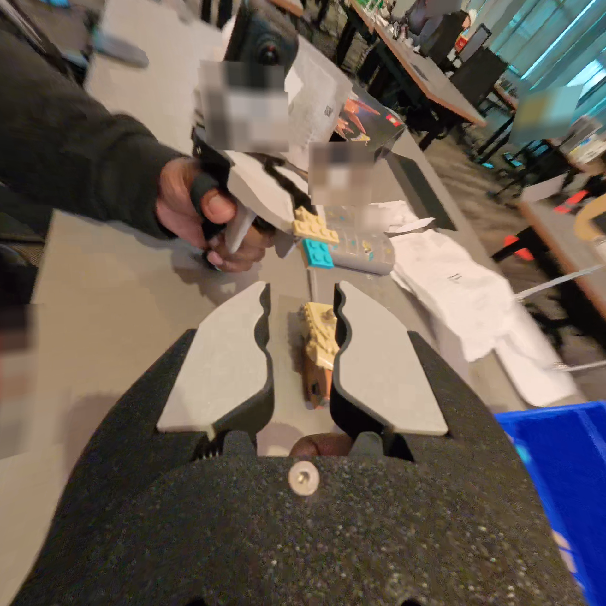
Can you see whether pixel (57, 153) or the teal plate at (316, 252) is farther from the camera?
Pixel (57, 153).

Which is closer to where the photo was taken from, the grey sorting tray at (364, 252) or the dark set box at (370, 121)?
The grey sorting tray sits closer.

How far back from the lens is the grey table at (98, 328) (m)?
Looks like 0.216 m.

